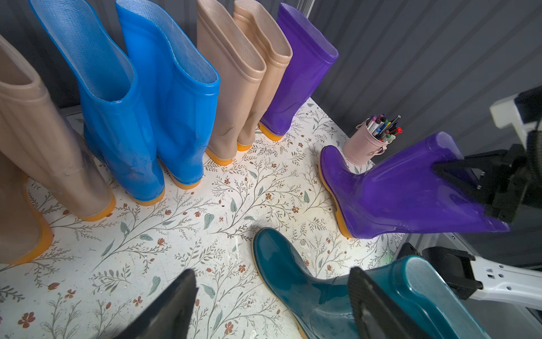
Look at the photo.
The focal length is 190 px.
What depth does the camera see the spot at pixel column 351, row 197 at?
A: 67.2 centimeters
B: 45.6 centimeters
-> B: 45.6 centimeters
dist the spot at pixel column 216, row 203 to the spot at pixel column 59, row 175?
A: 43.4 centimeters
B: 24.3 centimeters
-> B: 24.3 centimeters
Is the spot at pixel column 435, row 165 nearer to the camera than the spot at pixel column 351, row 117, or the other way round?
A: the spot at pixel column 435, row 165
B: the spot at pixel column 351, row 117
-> A: the spot at pixel column 435, row 165
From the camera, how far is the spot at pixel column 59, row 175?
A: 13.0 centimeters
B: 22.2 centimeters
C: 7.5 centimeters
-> B: 22.2 centimeters
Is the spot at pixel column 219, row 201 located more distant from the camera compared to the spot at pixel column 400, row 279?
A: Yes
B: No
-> A: Yes
